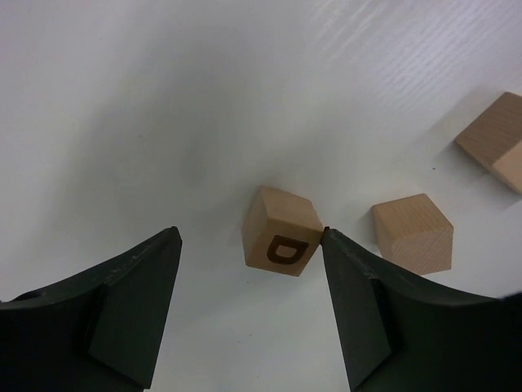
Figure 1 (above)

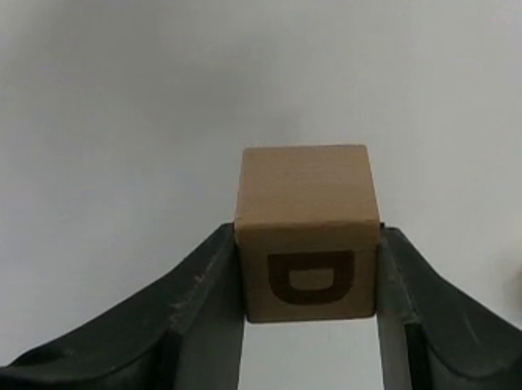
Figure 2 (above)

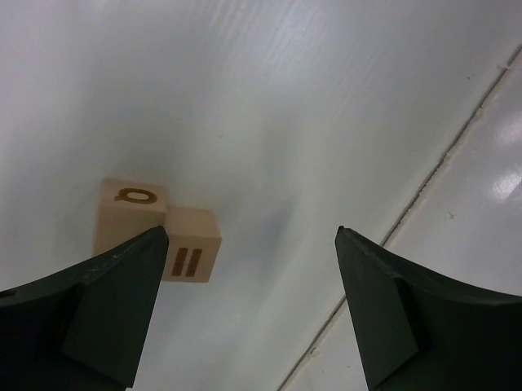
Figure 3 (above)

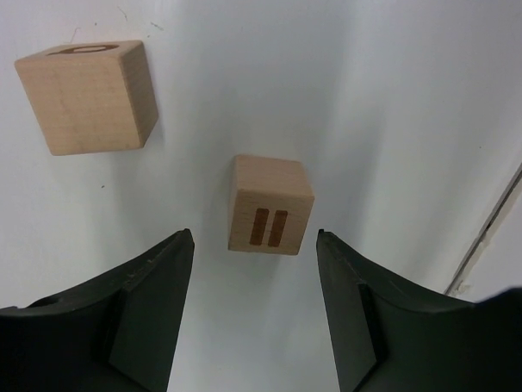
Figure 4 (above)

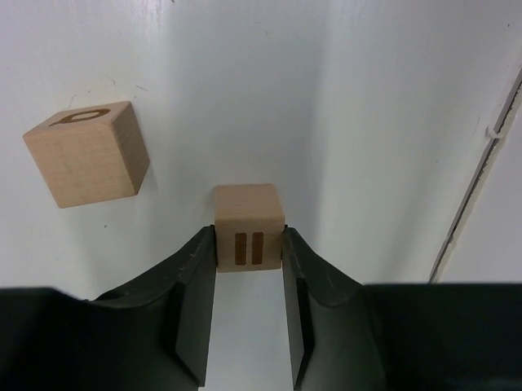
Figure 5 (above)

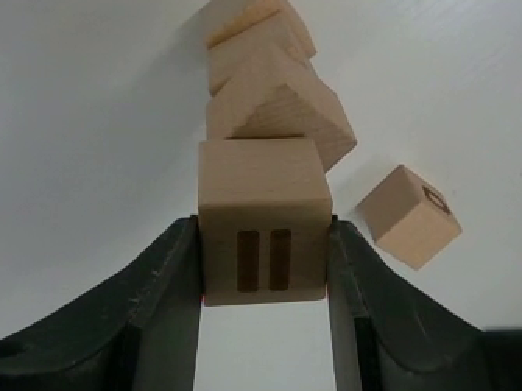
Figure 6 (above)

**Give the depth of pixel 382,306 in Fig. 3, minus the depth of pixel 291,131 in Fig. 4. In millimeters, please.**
-47 mm

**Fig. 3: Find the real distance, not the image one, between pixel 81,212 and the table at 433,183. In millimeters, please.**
around 233 mm

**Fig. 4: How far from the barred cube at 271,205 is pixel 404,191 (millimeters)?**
around 75 mm

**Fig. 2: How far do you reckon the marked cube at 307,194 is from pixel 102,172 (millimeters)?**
around 104 mm

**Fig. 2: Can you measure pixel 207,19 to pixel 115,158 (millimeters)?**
around 61 mm

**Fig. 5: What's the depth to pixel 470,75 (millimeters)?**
around 145 mm

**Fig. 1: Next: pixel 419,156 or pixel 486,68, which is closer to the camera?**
pixel 486,68

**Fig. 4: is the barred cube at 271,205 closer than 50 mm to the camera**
no

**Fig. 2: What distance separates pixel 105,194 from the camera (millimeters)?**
around 222 mm

